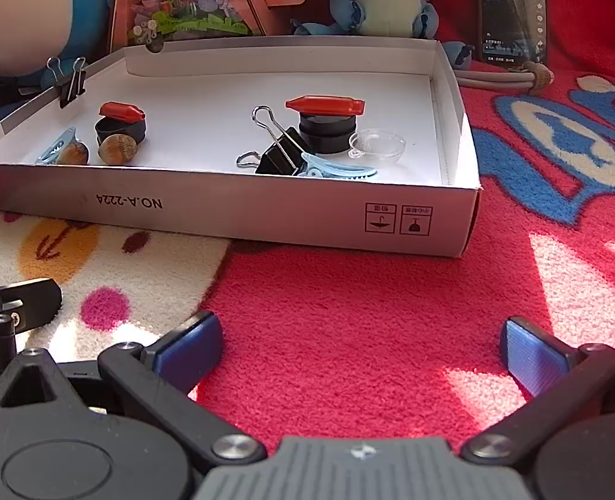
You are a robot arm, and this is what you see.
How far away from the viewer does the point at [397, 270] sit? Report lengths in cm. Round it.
18 centimeters
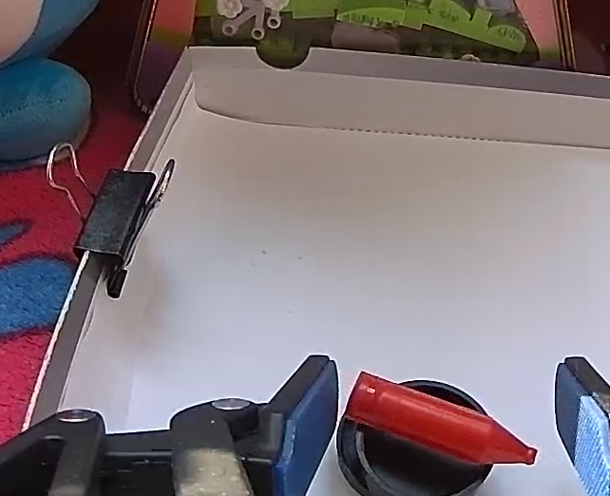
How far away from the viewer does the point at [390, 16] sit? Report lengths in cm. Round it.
25 centimeters
